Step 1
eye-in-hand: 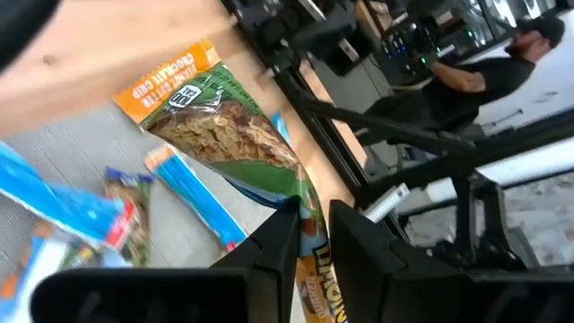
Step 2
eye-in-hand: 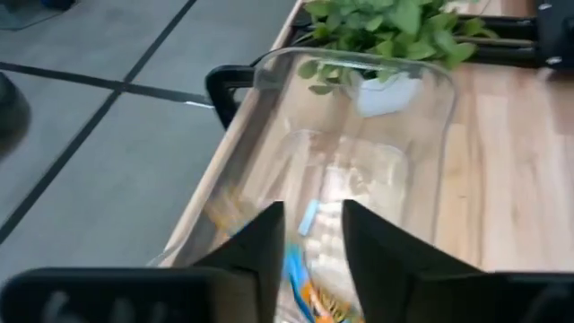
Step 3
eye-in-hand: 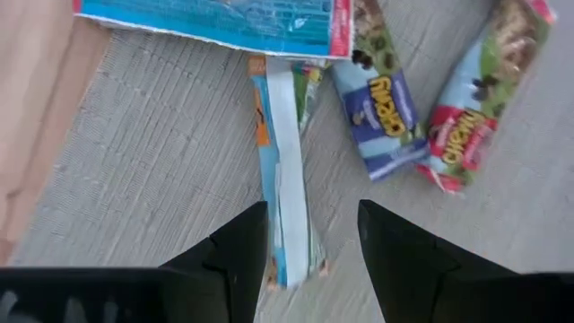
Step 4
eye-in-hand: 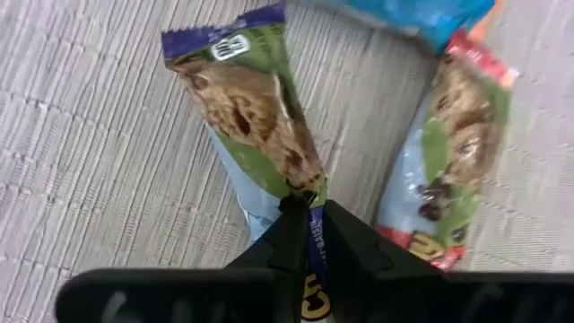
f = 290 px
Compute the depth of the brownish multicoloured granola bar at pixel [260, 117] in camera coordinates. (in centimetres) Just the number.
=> 9.4
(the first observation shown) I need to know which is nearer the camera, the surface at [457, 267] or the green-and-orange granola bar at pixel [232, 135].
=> green-and-orange granola bar at pixel [232, 135]
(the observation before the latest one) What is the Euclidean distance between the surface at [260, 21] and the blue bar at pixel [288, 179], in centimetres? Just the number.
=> 7.9
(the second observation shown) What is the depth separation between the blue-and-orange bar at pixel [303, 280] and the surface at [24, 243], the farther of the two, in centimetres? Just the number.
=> 103.6
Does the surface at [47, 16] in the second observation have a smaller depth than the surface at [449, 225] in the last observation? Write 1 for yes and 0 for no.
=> 0
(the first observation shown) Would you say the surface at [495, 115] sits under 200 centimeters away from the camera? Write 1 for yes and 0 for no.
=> 0
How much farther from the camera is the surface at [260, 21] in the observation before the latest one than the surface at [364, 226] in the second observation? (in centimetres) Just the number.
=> 5.1
